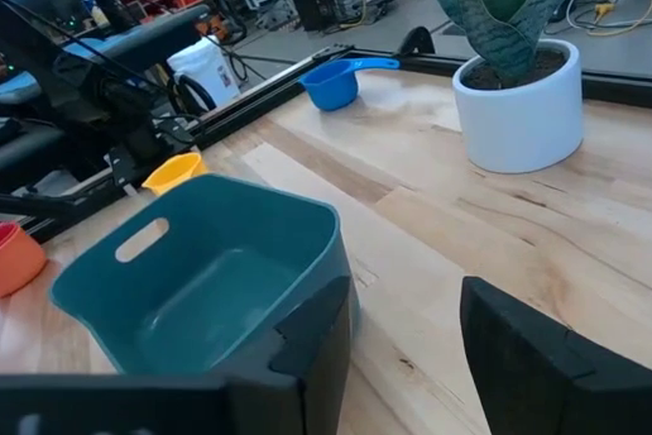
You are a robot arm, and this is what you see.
[request] Which way do you shift the gripper sideways to narrow the gap between it and the teal basket at (x=171, y=305)?
[reply] Left.
[request] Does the green plant sit right of your fingertips? Yes or no?
[reply] Yes.
[request] If someone slid the green plant over to the teal basket at (x=171, y=305), would it travel up or down in the frame?
[reply] Down.
